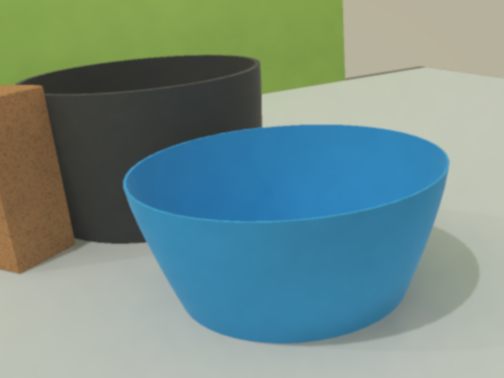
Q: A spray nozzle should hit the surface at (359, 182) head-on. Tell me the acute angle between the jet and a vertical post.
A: about 73 deg
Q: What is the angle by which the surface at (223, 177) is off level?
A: about 75 deg
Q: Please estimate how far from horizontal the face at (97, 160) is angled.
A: about 86 deg
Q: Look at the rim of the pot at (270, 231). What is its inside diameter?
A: about 15.3 centimetres
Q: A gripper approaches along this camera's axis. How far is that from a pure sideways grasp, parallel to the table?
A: about 19 deg
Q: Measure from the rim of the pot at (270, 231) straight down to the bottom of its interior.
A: about 6.1 centimetres
